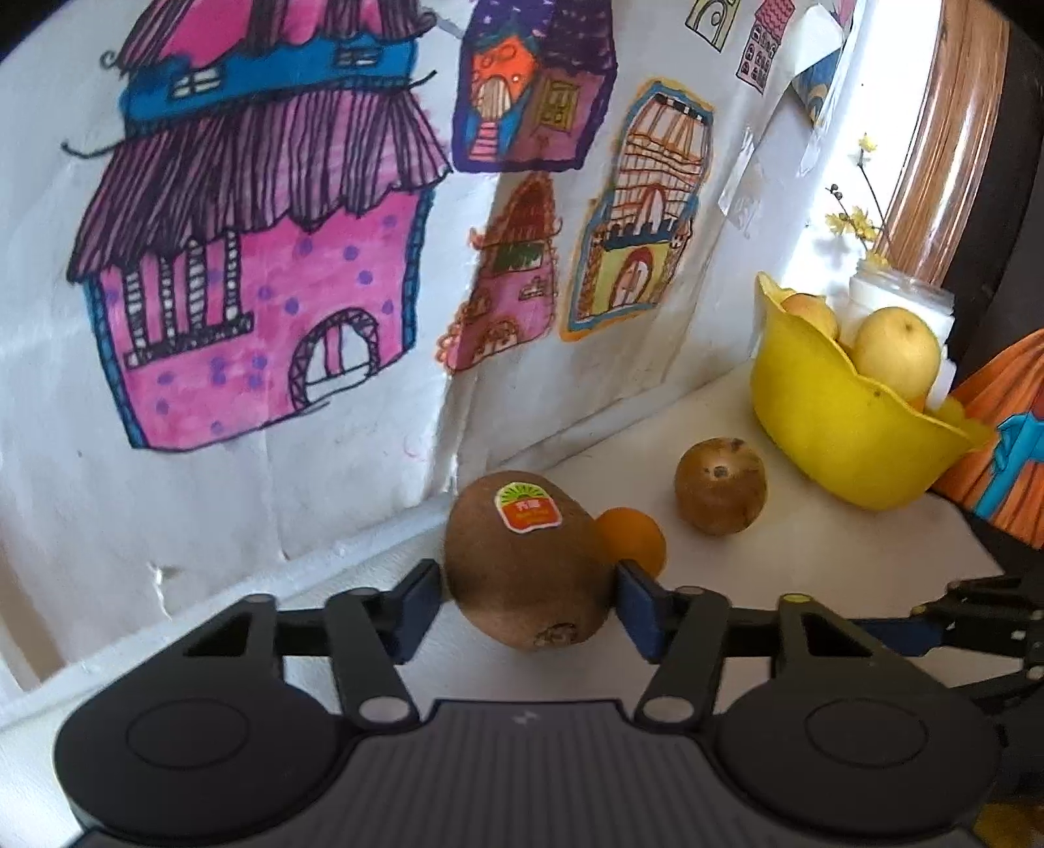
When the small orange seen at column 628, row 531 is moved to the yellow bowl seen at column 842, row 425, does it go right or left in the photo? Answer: Right.
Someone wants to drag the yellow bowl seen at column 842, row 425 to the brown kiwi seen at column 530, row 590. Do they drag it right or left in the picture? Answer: Left.
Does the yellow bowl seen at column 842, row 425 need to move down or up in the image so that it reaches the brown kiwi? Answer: Down.
